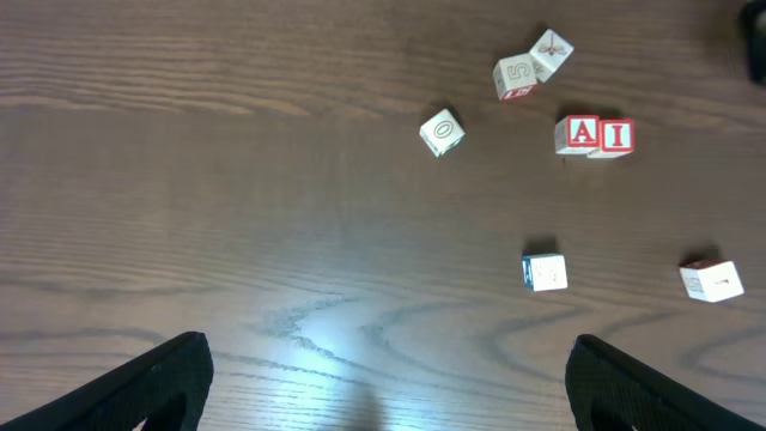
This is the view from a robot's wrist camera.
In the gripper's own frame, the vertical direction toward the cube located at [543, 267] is down.
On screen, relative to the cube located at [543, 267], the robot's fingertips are lower.
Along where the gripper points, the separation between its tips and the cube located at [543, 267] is 8.9in.
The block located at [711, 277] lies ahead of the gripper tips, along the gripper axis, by 8.5in.
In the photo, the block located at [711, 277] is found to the right of the gripper.
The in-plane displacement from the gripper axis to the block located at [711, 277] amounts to 11.5in to the right and 5.1in down.
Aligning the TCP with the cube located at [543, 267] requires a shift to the right.
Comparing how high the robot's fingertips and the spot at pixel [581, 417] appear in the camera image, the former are higher.
